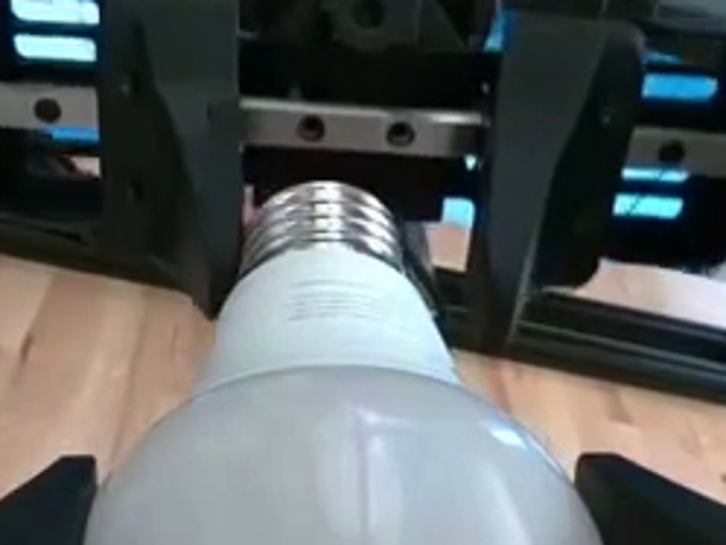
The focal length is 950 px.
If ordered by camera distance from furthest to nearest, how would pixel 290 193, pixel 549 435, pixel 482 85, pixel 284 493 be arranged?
pixel 549 435, pixel 482 85, pixel 290 193, pixel 284 493

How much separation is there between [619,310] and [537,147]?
56.6 centimetres

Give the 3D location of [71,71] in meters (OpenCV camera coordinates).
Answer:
(-0.065, -0.045, 0.207)

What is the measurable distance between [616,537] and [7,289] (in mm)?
538

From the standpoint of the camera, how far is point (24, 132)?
0.21 metres

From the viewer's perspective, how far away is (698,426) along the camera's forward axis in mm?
656

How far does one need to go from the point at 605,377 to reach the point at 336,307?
0.59 meters

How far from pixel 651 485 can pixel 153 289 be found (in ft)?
1.79

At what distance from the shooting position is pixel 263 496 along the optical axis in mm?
84

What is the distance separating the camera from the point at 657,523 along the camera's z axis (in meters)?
0.09

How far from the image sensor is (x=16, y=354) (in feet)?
1.72

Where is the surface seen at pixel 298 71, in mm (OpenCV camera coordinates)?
(-15, -45, 214)

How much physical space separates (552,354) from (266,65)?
0.49m

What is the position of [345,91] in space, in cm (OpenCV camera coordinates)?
(-0.5, -4.0, 21.5)

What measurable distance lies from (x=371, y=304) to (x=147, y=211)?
0.08 m

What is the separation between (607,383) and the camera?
0.67m

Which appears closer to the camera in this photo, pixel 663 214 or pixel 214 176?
pixel 214 176

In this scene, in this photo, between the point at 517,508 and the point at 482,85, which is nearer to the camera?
the point at 517,508

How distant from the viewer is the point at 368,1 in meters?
0.21

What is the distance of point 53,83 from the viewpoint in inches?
8.13

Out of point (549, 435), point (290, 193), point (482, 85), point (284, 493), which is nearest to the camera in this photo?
point (284, 493)

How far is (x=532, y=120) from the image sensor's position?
193mm

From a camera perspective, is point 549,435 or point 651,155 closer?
point 651,155
